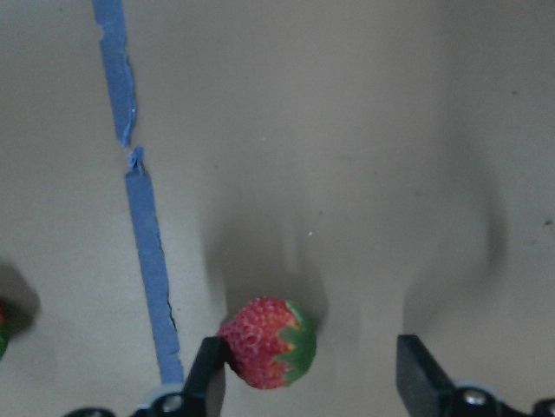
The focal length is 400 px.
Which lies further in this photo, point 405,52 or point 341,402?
point 341,402

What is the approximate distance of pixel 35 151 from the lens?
0.477 ft

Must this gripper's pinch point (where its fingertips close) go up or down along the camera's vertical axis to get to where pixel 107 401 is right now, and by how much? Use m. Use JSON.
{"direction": "down", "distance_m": 0.022}

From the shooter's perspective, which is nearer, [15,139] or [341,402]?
[15,139]

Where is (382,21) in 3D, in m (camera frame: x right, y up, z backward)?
(0.035, 0.064, -0.137)

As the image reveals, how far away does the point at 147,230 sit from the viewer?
15.2cm

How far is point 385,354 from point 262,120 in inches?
4.11

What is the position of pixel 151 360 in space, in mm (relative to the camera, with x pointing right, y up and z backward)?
(-52, -61, -163)

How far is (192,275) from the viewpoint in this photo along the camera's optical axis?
6.12 inches

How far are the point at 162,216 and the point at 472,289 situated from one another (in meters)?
0.123

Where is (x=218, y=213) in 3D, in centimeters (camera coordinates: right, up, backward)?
(-2.2, -0.1, -15.0)

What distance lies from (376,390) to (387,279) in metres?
0.049

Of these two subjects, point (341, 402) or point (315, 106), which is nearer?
point (315, 106)

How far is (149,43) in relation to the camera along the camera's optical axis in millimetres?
138

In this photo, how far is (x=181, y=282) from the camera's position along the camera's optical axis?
156 mm

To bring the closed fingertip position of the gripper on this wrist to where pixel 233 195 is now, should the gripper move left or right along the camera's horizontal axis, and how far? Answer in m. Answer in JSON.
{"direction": "left", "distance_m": 0.029}

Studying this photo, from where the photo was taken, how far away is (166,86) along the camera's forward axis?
141 mm

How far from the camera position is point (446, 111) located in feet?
0.468

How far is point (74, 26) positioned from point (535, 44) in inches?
6.25

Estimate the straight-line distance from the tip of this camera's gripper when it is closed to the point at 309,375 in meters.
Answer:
0.011

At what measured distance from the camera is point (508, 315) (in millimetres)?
159

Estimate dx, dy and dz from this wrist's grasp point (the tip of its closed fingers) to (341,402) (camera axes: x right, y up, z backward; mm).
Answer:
(14, -22, -7)

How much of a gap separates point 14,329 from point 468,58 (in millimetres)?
200

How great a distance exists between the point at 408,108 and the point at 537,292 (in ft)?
0.292

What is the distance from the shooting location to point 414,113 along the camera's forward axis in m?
0.143
